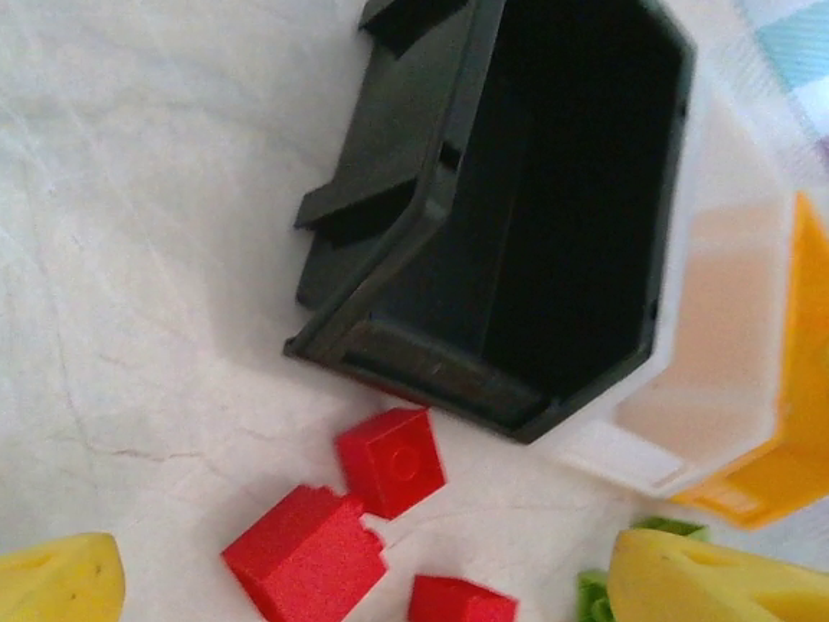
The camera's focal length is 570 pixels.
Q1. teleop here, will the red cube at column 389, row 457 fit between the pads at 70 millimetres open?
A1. yes

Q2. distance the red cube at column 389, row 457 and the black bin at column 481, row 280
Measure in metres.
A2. 0.103 metres

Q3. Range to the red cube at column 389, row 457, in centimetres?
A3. 20.7 centimetres

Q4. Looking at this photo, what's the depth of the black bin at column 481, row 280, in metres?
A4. 0.265 metres

